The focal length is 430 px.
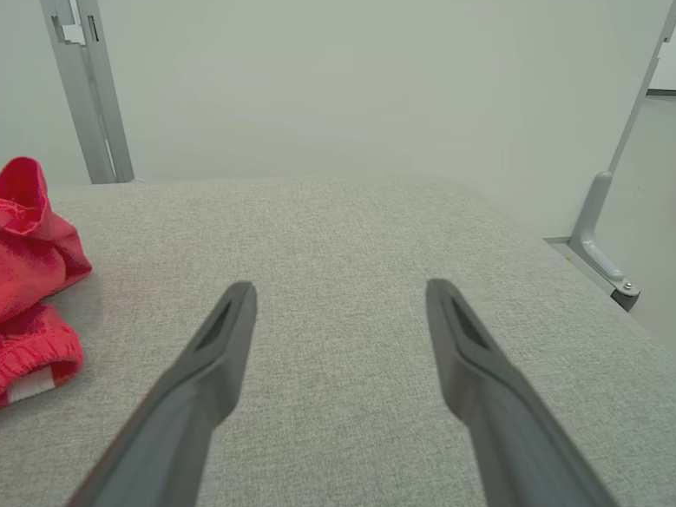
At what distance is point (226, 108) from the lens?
0.724 meters

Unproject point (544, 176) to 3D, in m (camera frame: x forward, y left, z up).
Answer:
(0.916, -0.437, 0.162)

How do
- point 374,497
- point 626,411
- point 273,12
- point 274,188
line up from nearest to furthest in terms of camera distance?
point 374,497, point 626,411, point 274,188, point 273,12

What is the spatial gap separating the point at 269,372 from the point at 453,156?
71.3 cm

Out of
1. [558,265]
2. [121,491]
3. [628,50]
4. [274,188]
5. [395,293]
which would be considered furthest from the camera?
[628,50]

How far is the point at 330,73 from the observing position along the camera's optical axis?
2.375 ft

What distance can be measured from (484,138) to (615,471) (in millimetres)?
725

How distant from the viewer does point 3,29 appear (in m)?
0.592

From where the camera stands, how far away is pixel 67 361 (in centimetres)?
21.8

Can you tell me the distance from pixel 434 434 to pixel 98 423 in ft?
0.555

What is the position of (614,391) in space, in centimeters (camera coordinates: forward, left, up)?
(25.7, -16.6, -8.3)

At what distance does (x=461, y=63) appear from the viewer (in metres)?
0.756

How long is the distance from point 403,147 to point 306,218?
1.580 feet

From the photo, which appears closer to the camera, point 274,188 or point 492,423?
point 492,423

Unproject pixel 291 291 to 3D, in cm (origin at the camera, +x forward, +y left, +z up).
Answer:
(30.1, 3.3, -2.7)

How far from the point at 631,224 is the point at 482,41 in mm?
884

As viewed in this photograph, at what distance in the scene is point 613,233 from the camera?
1233 mm

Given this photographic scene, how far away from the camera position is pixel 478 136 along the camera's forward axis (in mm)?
837

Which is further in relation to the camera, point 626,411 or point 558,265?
point 558,265

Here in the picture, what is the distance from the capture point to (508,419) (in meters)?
0.070

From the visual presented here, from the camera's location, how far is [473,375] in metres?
0.079

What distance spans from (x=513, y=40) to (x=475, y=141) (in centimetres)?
18.4

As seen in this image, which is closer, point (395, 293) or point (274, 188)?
point (395, 293)
